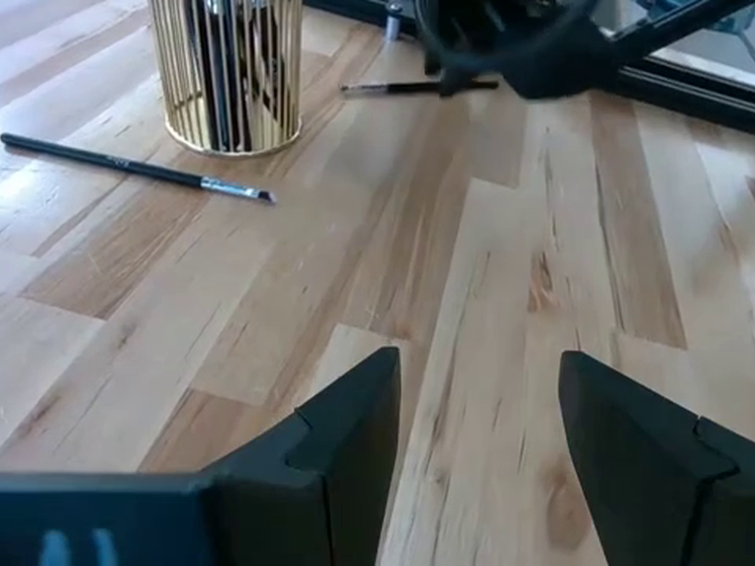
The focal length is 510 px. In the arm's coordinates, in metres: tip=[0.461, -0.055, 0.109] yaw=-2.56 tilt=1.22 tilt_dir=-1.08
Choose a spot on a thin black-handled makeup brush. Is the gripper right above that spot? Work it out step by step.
Thin black-handled makeup brush: at (128, 165)
Spot straight below the gripper: (408, 556)
Error right in the image: about -0.164 m
Error up in the image: about 0.176 m
Image right, in the arm's axes = (cos(yaw), sin(yaw)) = (cos(-2.56), sin(-2.56)) = (-0.836, -0.549)
Image up, in the arm's axes = (-sin(yaw), cos(yaw)) = (0.549, -0.836)
Move = error right * image right + error up * image up = -0.164 * (-0.836, -0.549) + 0.176 * (0.549, -0.836) = (0.234, -0.057) m
New position = tip + move = (0.461, -0.055) + (0.234, -0.057) = (0.695, -0.112) m
Distance to move = sqrt(0.234^2 + (-0.057)^2) = 0.241 m
Lined up (within 0.02 m)? 0.241 >= 0.02, so no
